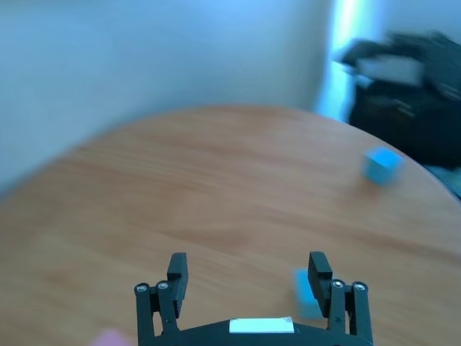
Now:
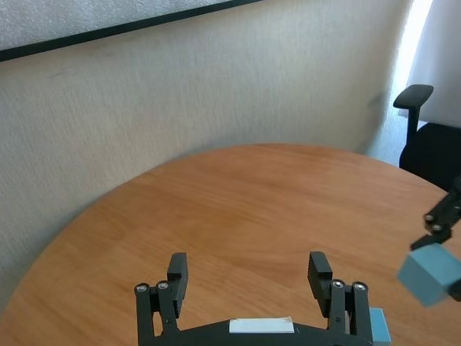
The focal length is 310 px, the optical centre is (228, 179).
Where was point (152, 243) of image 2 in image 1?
[87, 223]
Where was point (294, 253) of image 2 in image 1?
[241, 220]
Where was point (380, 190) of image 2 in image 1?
[325, 147]
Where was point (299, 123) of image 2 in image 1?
[244, 82]
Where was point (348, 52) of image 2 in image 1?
[290, 5]
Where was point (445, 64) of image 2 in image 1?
[382, 18]
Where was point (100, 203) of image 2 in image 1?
[23, 184]
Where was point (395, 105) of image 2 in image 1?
[337, 61]
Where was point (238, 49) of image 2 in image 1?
out of view
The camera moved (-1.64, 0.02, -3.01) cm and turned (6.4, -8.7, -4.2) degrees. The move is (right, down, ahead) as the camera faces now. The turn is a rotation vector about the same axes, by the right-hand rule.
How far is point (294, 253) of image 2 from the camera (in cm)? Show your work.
In image 1: (241, 220)
Lens distortion: small
Corrected for the turn = (241, 220) rotated by (-6.4, 8.7, 4.2) degrees = (285, 260)
Parallax in x = 285 − 294 = -9 px, too small to triangulate
Depth ≈ 37.8 cm
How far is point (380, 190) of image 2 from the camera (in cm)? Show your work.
In image 1: (325, 147)
Lens distortion: small
Corrected for the turn = (325, 147) rotated by (-6.4, 8.7, 4.2) degrees = (380, 190)
Parallax in x = 380 − 380 = 0 px, too small to triangulate
Depth ≈ 45.5 cm
